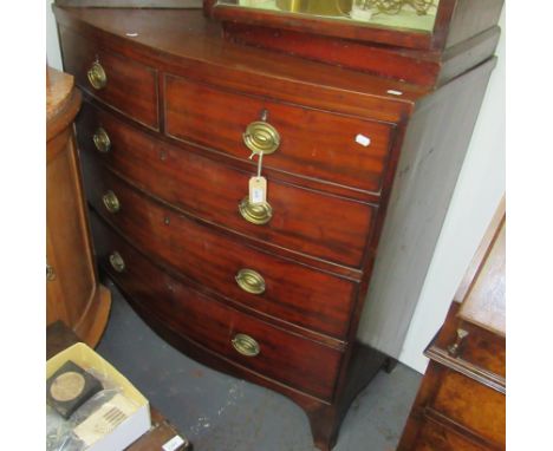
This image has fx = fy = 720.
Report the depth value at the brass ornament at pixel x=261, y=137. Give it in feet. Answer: 5.3 feet
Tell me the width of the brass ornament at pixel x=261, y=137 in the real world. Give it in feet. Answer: 0.3 feet
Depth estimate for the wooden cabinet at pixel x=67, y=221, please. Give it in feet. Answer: 7.0 feet
